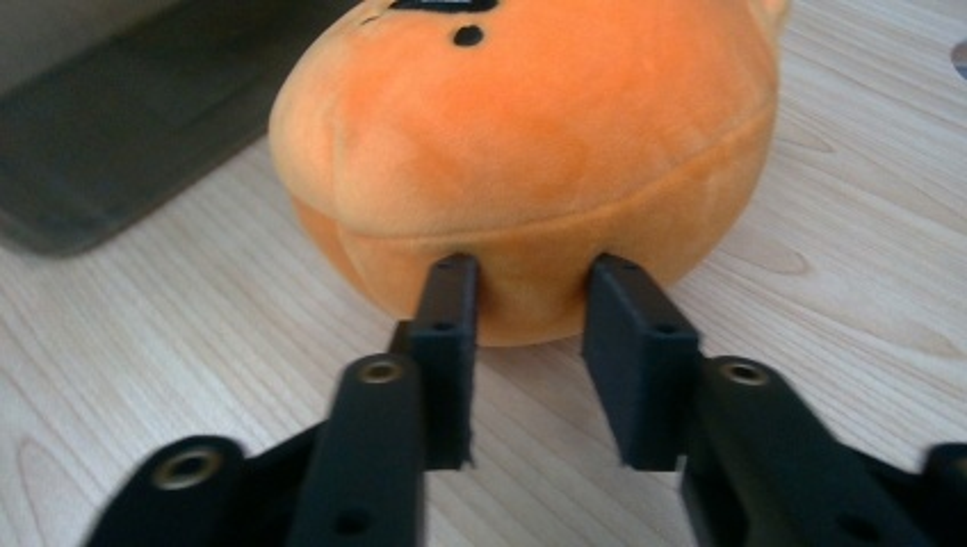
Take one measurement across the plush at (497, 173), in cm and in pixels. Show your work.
Real size: about 10.9 cm
Endpoints: (279, 173), (758, 173)
Apparent size = 758 - 279 = 479 px
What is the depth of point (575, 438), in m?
0.153
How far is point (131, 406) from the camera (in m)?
0.162
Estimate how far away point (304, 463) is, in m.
0.067
